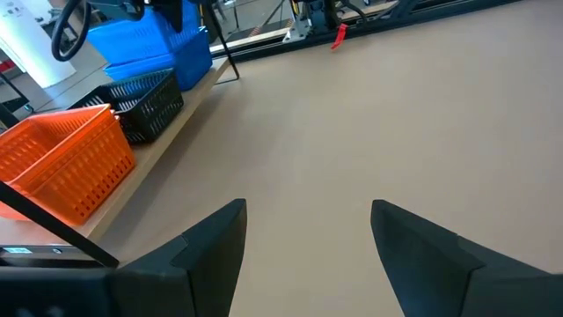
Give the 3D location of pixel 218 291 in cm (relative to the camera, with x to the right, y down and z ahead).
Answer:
(-1.7, 3.4, 7.4)

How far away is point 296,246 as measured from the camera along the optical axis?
0.240 m

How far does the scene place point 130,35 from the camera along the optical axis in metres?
0.394

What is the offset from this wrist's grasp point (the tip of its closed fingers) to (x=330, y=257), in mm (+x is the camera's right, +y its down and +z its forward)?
(26, 57, 114)

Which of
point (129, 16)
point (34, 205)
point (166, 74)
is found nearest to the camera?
point (34, 205)

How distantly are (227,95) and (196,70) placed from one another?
0.237 ft

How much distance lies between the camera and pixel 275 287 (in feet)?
0.722

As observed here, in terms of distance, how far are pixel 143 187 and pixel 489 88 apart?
1.417ft

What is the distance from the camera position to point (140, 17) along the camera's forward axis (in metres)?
0.323

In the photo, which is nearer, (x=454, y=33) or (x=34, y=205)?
(x=34, y=205)

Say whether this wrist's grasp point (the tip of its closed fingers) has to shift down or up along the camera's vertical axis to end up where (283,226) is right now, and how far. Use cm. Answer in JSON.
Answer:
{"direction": "down", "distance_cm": 4.1}

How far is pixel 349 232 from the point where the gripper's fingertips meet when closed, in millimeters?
138

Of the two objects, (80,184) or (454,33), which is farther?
(454,33)

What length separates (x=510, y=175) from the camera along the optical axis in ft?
0.736

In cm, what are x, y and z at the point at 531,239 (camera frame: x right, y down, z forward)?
(16.4, 5.2, 18.7)

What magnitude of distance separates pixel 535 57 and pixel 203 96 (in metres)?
0.435

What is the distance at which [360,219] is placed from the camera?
239 millimetres

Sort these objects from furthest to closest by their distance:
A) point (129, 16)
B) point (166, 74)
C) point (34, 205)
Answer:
point (166, 74)
point (129, 16)
point (34, 205)

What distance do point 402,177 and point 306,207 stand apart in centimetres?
9.1

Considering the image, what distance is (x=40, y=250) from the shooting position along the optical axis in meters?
0.278

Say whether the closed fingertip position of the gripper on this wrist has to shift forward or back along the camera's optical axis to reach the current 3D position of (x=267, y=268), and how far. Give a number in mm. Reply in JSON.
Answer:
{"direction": "forward", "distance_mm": 125}

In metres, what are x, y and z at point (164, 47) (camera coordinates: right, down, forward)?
(-0.168, -0.160, 0.400)

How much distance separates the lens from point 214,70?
0.500 m

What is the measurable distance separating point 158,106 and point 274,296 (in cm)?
28.3

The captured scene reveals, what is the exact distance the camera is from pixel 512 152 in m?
0.239

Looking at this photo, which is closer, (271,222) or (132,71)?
(271,222)

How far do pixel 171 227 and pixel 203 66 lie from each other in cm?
28.9
